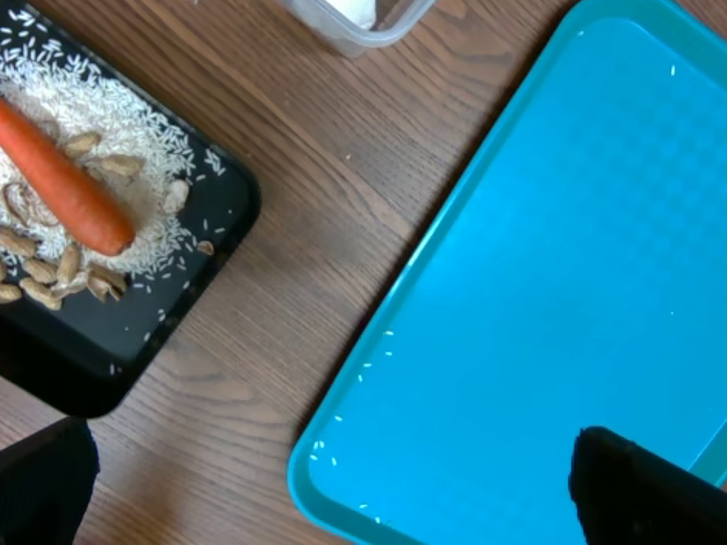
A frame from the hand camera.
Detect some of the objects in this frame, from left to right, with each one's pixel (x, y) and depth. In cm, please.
1. peanut: [36, 291], 31.4 cm
2. peanut: [43, 272], 31.1 cm
3. peanut: [68, 266], 30.9 cm
4. peanut: [79, 145], 29.0 cm
5. peanut: [113, 278], 31.7 cm
6. peanut: [124, 165], 29.7 cm
7. peanut: [178, 190], 30.8 cm

